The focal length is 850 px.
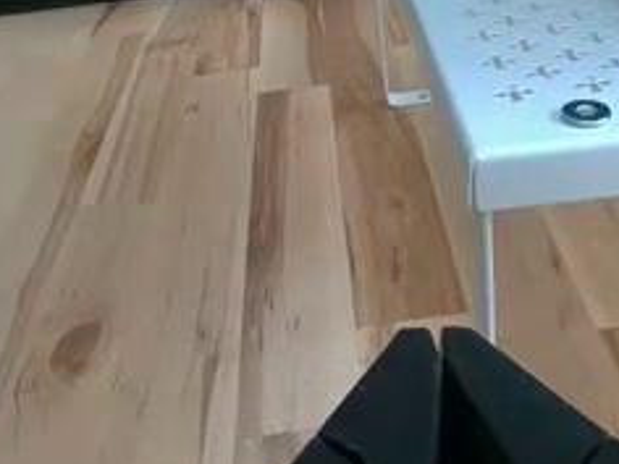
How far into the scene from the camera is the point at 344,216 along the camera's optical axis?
15.48 inches

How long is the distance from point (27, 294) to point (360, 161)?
0.17 meters

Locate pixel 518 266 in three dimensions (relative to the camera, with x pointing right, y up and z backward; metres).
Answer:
(0.086, -0.014, -0.344)

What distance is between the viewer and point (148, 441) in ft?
0.96

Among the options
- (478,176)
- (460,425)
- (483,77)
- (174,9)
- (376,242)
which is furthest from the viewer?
(174,9)

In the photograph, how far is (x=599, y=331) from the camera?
305 millimetres

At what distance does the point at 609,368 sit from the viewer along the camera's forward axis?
290mm

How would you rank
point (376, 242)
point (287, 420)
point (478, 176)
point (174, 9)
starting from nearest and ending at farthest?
point (478, 176), point (287, 420), point (376, 242), point (174, 9)

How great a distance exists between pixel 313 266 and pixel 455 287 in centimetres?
6.3

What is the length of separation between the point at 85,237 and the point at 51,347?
0.257ft

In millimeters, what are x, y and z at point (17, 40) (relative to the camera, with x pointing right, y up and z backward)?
(-224, 148, -666)

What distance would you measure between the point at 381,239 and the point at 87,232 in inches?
5.64

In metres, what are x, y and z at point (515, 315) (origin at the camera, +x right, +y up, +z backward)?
(0.079, -0.032, -0.318)

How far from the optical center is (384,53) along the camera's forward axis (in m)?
0.49

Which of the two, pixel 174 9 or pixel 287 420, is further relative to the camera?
pixel 174 9

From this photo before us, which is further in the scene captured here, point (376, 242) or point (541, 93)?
point (376, 242)

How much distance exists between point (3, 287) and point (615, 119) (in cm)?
30.4

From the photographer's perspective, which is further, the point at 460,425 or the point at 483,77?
the point at 483,77

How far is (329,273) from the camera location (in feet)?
1.17

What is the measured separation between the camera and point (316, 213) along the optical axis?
15.70 inches

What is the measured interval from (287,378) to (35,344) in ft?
0.35

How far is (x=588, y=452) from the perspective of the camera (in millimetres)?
70

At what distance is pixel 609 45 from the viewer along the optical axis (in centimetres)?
18.0
